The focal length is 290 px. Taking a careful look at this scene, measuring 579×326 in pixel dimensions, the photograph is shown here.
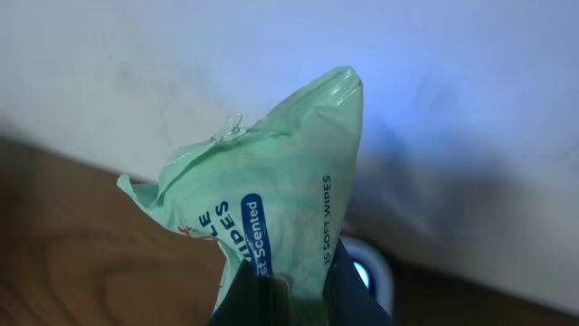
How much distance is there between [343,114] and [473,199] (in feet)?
0.451

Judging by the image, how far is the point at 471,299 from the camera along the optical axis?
230 mm

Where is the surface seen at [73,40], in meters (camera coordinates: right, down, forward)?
(-0.153, -0.087, 0.209)

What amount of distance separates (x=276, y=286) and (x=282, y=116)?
47 millimetres

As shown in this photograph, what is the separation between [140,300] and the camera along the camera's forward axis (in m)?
0.255

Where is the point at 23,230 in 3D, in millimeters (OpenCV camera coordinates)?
(-287, 75, 318)

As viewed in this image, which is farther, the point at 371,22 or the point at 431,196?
the point at 431,196

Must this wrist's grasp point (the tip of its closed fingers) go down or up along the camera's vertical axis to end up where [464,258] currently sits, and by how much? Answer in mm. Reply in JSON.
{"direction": "down", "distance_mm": 38}

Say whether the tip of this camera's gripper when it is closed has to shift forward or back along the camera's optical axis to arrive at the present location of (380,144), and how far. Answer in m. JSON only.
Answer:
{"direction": "forward", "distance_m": 0.077}

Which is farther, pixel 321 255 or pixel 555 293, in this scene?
pixel 555 293

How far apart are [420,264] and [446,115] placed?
0.516 ft

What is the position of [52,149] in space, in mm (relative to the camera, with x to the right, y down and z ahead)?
(-318, -16, 395)

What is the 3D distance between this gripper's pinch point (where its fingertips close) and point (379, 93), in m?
0.099

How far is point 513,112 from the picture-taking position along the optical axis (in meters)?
0.130

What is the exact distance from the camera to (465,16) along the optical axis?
110 mm

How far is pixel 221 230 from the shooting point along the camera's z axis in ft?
0.270

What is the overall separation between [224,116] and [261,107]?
0.110 feet

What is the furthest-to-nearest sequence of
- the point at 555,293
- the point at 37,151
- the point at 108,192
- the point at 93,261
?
the point at 37,151 > the point at 108,192 > the point at 93,261 > the point at 555,293

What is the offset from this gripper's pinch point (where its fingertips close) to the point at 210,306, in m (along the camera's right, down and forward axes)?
(-0.064, 0.087, 0.151)

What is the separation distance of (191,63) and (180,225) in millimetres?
123

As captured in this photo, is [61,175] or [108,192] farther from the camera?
[61,175]

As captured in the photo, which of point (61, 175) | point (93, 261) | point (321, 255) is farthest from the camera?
point (61, 175)

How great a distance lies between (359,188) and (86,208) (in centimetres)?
30.6

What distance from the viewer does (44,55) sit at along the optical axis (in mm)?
238

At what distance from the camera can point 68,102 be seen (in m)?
0.280

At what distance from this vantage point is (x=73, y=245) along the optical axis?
11.77 inches

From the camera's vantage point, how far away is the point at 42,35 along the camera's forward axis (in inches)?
8.61
